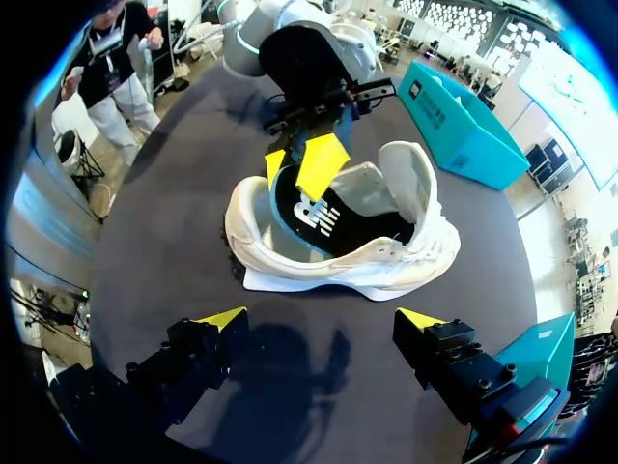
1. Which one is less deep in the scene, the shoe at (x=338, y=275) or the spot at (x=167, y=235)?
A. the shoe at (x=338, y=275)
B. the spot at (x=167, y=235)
A
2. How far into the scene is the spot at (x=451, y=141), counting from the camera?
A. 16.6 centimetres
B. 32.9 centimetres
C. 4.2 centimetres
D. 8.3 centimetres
B
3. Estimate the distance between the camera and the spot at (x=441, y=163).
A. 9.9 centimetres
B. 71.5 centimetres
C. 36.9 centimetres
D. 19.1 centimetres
C
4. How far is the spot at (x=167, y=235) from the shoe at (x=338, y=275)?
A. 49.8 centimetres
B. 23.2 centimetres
B
